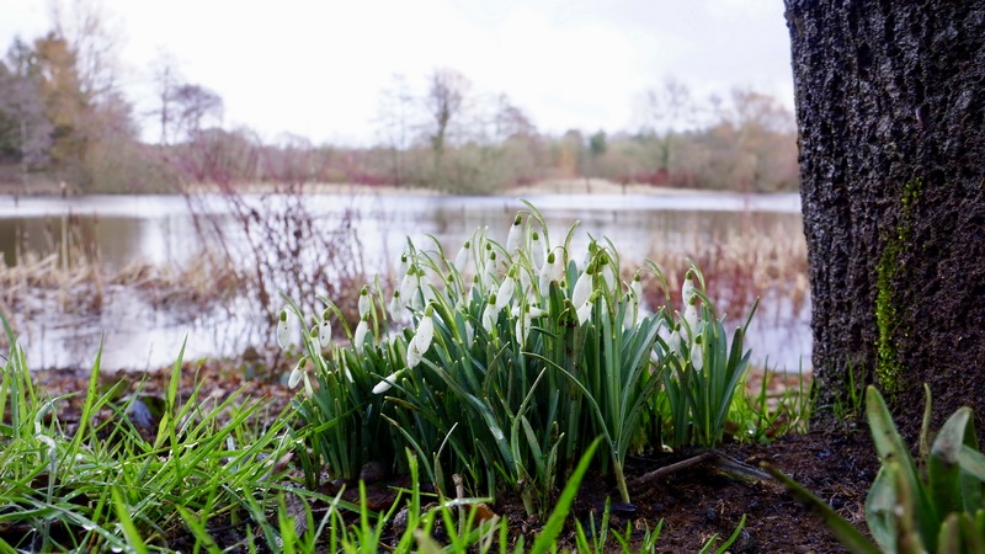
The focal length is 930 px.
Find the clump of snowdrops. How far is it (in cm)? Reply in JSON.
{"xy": [510, 366], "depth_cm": 53.5}
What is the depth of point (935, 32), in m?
0.554
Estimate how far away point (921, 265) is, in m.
0.570
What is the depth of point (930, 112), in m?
0.560
